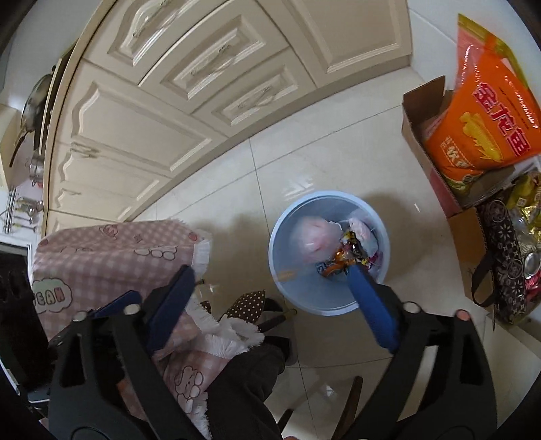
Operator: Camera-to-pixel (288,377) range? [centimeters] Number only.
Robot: 61.3
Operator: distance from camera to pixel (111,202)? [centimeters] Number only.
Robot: 102.6
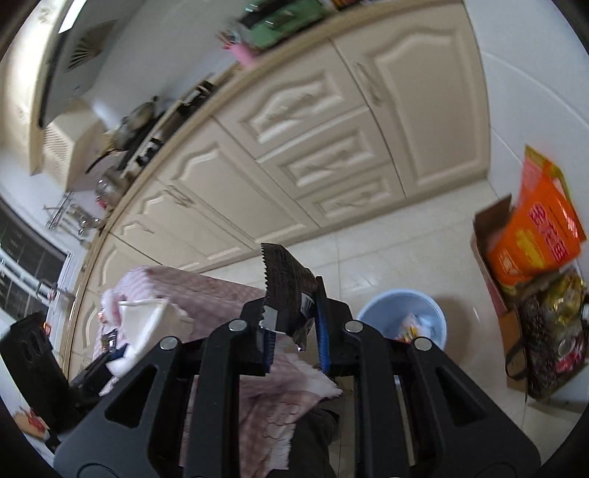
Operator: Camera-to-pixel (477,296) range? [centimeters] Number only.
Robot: 57.1
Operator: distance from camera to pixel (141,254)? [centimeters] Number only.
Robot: 134.6
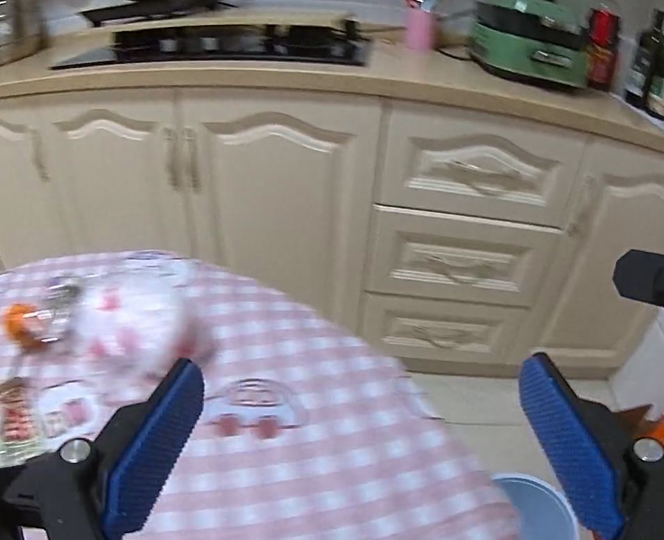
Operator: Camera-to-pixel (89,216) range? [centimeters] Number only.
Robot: 95.5
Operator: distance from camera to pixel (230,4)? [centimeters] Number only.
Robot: 106.8
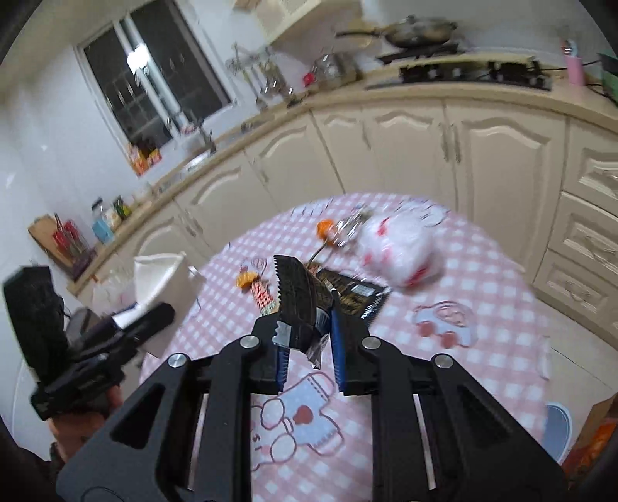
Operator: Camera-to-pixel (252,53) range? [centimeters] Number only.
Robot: 135.8
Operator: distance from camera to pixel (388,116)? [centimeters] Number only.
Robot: 80.2
